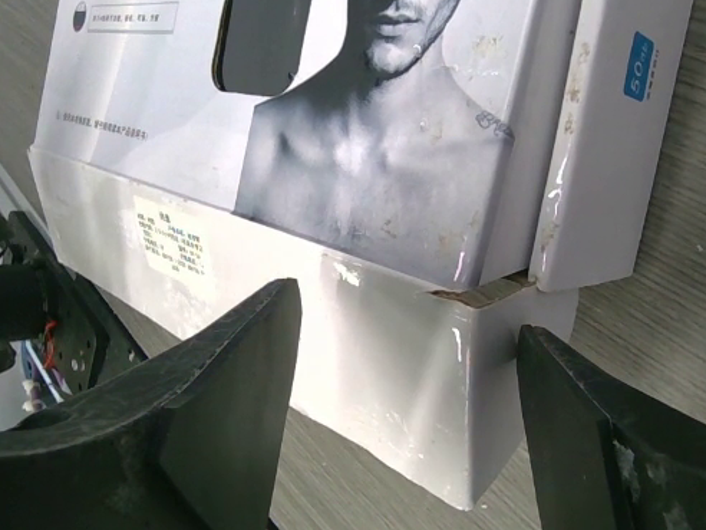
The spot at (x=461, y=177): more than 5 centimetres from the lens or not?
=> Yes.
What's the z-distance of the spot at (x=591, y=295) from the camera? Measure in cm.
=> Approx. 19.9 centimetres.
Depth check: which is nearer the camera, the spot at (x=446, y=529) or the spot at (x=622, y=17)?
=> The spot at (x=622, y=17).
